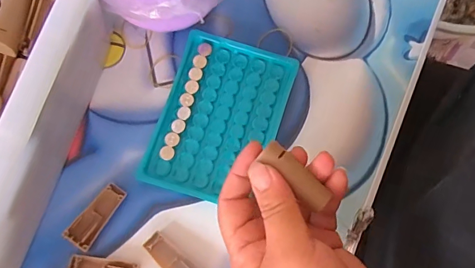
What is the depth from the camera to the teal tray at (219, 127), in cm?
31.8
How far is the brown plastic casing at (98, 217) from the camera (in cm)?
29.1
